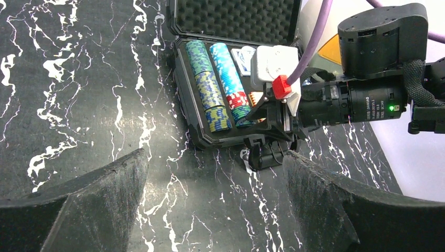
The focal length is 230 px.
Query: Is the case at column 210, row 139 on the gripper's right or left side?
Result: left
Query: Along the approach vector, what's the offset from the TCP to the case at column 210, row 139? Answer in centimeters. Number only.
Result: 13
